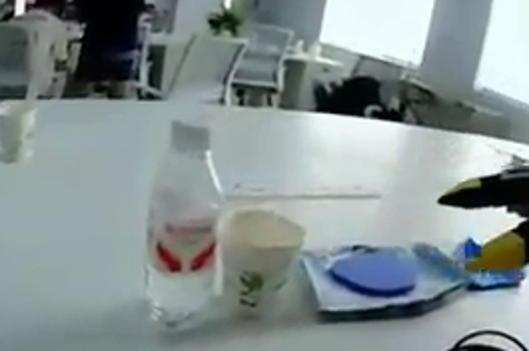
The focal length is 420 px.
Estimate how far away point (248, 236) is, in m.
0.363
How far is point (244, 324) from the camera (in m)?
0.375
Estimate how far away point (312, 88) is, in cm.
328.6
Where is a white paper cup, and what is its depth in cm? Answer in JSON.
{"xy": [260, 238], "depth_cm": 36.3}
